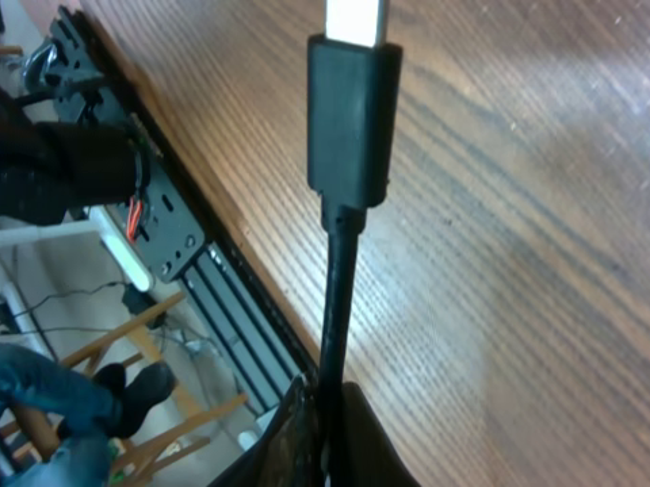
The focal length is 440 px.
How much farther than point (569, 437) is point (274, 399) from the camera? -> By about 87 millimetres.
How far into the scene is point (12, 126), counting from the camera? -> Point (12, 126) sits about 251 millimetres away.
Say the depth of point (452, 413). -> Close to 282 millimetres.
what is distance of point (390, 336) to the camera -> The depth is 295 millimetres.
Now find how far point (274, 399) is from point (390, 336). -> I'd say 108 millimetres.
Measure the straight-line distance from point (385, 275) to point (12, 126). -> Somewhere around 236 millimetres.
